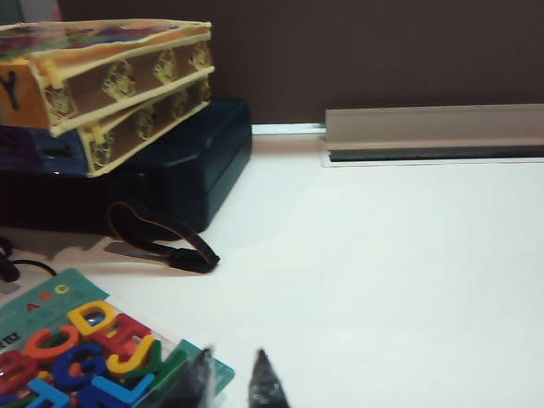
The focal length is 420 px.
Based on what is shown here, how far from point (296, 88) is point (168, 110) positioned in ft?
0.910

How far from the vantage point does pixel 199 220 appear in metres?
0.448

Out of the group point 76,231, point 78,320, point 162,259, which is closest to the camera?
point 78,320

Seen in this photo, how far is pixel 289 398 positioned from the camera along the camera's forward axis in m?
0.274

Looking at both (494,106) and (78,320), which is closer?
(78,320)

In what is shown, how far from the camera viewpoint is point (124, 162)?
16.01 inches

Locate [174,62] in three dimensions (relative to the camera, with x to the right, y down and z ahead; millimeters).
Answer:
(-106, -155, 456)

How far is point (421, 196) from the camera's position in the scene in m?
0.515

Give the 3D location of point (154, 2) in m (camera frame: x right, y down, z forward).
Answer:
(-0.181, -0.310, 0.642)

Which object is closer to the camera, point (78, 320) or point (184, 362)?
point (184, 362)

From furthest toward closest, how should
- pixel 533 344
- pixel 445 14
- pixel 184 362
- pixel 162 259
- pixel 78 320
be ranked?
1. pixel 445 14
2. pixel 162 259
3. pixel 533 344
4. pixel 78 320
5. pixel 184 362

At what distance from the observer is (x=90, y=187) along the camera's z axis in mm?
421

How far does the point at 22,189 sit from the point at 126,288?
0.175 meters

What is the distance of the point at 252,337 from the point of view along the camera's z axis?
321mm

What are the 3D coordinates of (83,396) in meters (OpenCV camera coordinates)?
(-0.103, 0.105, 0.230)

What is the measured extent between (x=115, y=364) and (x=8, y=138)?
23.3cm

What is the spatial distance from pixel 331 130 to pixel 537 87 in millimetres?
343

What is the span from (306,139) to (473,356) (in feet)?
1.566

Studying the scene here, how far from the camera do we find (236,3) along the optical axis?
2.086 ft

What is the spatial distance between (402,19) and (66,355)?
0.624m

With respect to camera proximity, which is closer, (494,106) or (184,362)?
(184,362)

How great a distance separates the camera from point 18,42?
406mm

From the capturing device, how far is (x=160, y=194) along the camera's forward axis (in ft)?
1.353
